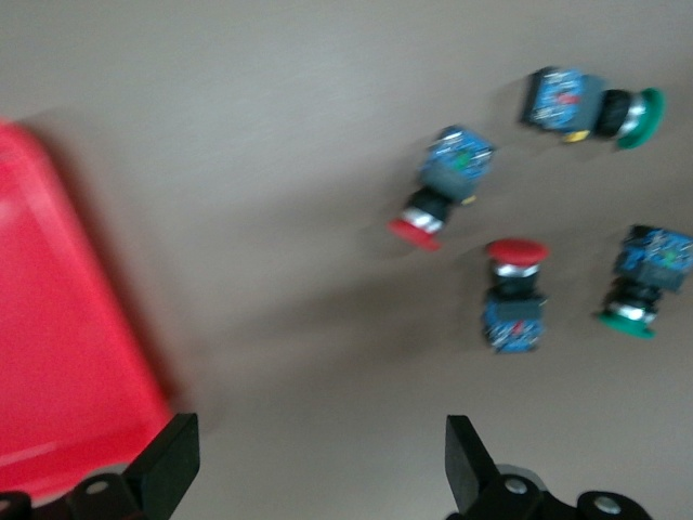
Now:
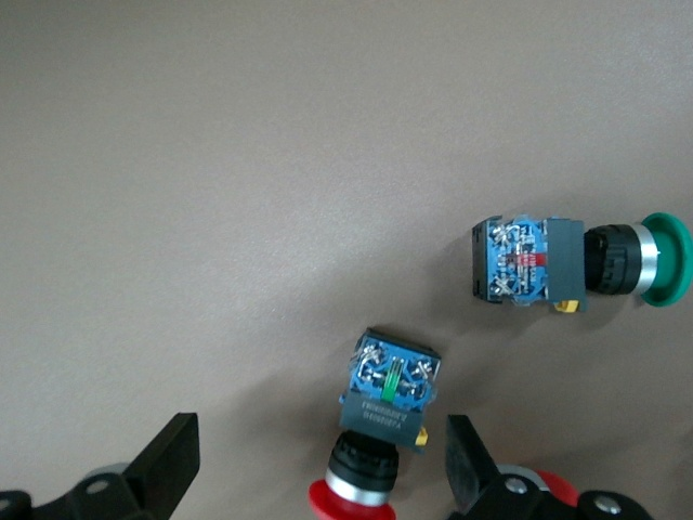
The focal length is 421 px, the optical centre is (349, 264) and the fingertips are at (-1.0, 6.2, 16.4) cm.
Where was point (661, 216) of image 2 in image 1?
[651, 90]
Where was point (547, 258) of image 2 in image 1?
[578, 99]
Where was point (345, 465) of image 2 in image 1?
[418, 207]
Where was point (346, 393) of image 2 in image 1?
[428, 163]
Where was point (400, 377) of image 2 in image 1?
[469, 156]
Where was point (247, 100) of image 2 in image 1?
out of view
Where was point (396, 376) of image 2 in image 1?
[466, 156]
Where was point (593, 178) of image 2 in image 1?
[620, 55]
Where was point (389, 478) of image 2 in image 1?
[443, 219]
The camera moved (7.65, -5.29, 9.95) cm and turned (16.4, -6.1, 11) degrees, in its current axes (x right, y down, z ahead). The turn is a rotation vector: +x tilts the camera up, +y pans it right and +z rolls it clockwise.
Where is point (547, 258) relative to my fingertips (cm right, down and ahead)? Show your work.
Same point in image 1: (578, 99)
Lens distortion: small
Corrected for the turn = (578, 99) rotated by (-16.4, 6.1, -11) degrees = (593, 178)
Disparity in y = 178 - 258 = -80 px
Pixels from centre = 178 - 264 = -86 px
Depth = (focal length * move down - pixels from centre * move ahead) / disparity = (421 * (-5.29) - (-86) * 9.95) / (-80) = (-2227.09 - (-855.7)) / (-80) = -1371.39 / (-80) = 17.1 cm
Right of the camera = (x - centre x) * depth / focal length = (547 - 349) * 17.1 / 421 = 8.0 cm
Down from the camera = (y - centre y) * depth / focal length = (258 - 264) * 17.1 / 421 = -0.2 cm
Offset = (right, down, depth) - fingertips = (8.0, -0.2, 17.1) - (-1.0, 6.2, 16.4) = (9.0, -6.4, 0.7) cm
If I closed now, would that point be between the fingertips? no
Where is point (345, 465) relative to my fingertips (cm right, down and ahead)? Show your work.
Same point in image 1: (418, 207)
Lens distortion: small
Corrected for the turn = (418, 207) rotated by (-16.4, 6.1, -11) degrees = (464, 311)
Disparity in y = 311 - 465 = -154 px
Pixels from centre = 311 - 264 = 47 px
Depth = (focal length * move down - pixels from centre * move ahead) / disparity = (421 * (-5.29) - 47 * 9.95) / (-154) = (-2227.09 - 467.65) / (-154) = -2694.74 / (-154) = 17.5 cm
Right of the camera = (x - centre x) * depth / focal length = (345 - 349) * 17.5 / 421 = -0.2 cm
Down from the camera = (y - centre y) * depth / focal length = (465 - 264) * 17.5 / 421 = 8.4 cm
Offset = (right, down, depth) - fingertips = (-0.2, 8.4, 17.5) - (-1.0, 6.2, 16.4) = (0.8, 2.2, 1.1) cm
If I closed now, would that point be between the fingertips? no
